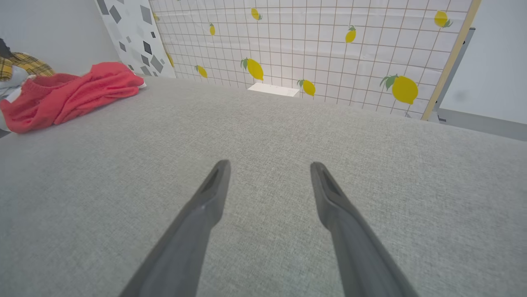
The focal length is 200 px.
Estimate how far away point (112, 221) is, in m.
0.171
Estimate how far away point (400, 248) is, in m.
0.136
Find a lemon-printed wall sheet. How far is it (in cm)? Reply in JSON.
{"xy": [357, 50], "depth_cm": 66.7}
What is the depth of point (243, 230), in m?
0.155
